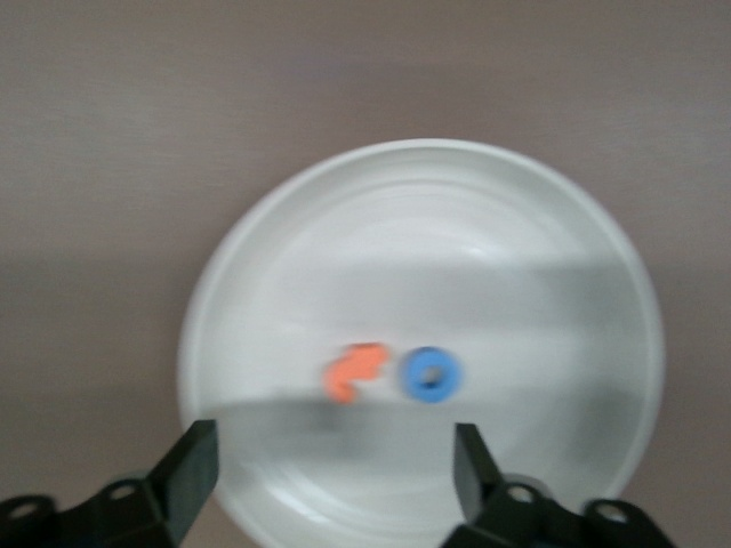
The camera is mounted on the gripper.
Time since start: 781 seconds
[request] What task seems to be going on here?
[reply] Probably picking up or placing small objects
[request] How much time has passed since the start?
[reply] 781 seconds
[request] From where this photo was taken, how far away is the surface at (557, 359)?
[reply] 20.2 centimetres
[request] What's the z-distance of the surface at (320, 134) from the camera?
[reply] 19.2 centimetres
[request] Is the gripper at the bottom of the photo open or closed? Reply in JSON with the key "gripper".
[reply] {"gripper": "open"}
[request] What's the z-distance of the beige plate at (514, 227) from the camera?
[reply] 19.1 centimetres
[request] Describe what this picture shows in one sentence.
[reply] A blurry view past two black gripper fingers shows a round white plate holding a small orange piece and a blue ring on a brownish surface.
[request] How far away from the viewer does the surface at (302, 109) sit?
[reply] 19.1 centimetres
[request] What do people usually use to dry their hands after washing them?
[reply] A towel
